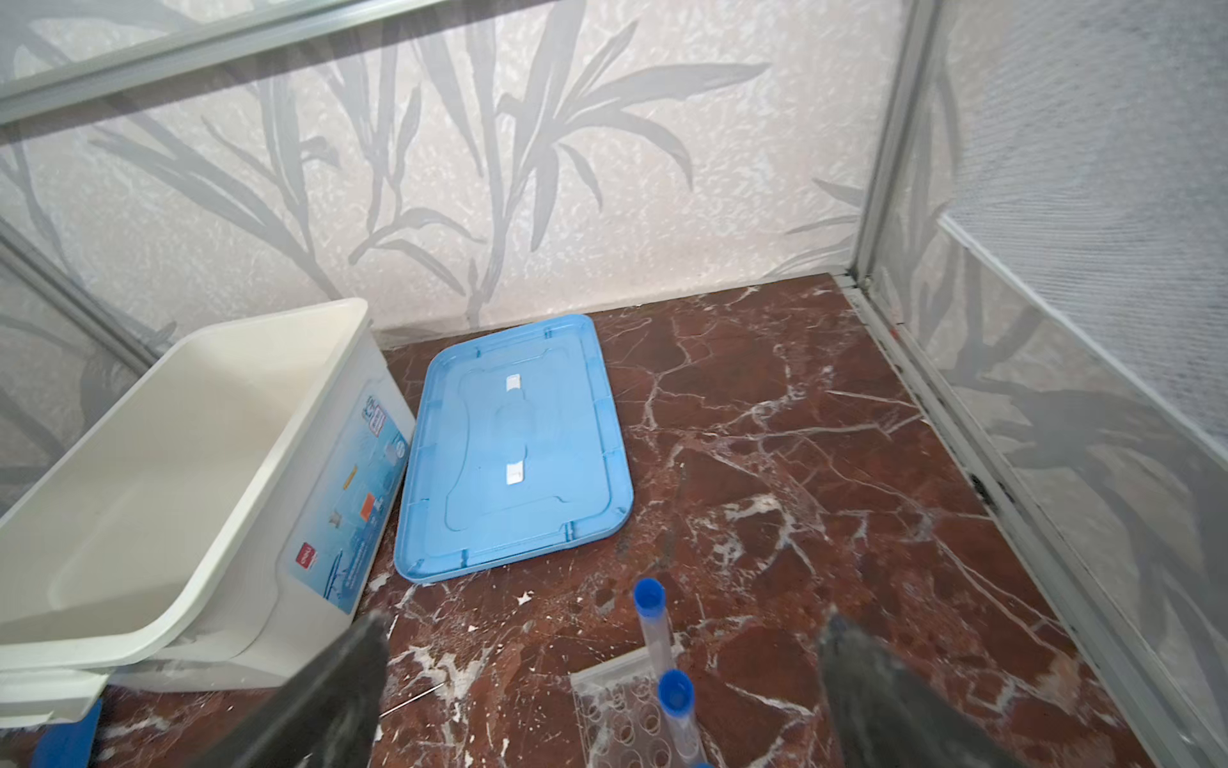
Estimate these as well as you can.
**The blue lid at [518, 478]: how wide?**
25.1 centimeters

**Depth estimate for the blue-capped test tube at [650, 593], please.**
22.2 centimeters

